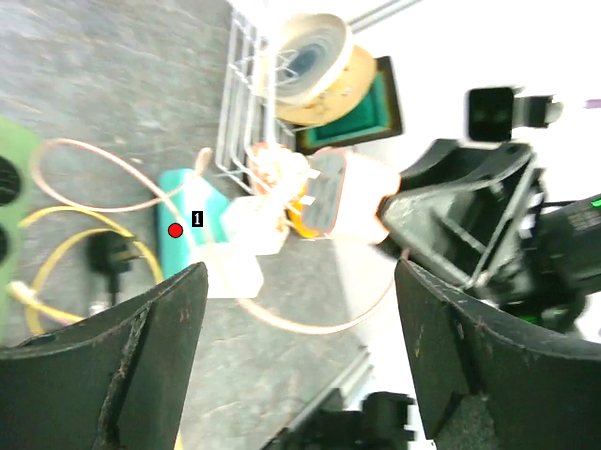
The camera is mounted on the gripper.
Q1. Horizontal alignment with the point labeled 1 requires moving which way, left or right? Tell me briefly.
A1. With respect to the fingers, the point labeled 1 is located on the left.

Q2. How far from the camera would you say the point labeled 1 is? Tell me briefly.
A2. From the lens, the point labeled 1 is about 36.7 centimetres away.

